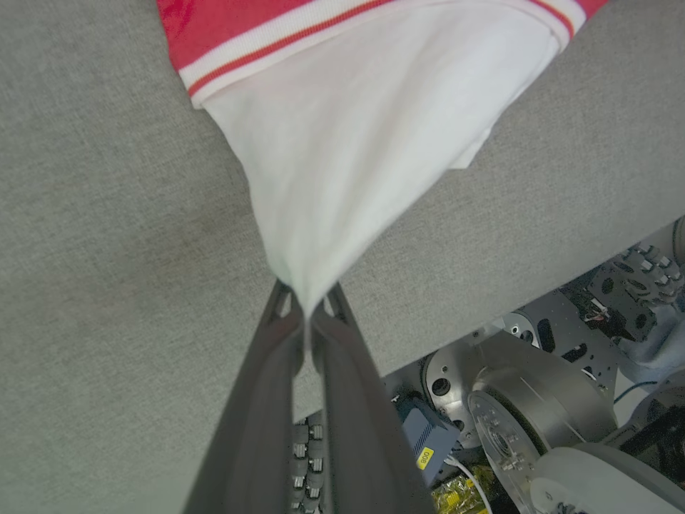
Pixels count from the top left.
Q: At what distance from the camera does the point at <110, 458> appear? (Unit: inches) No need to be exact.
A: 7
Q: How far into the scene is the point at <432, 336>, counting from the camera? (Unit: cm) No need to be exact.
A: 22
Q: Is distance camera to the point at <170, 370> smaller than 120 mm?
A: No
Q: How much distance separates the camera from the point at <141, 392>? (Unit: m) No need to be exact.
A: 0.17
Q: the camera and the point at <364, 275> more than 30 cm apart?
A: No
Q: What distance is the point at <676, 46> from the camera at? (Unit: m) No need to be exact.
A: 0.21
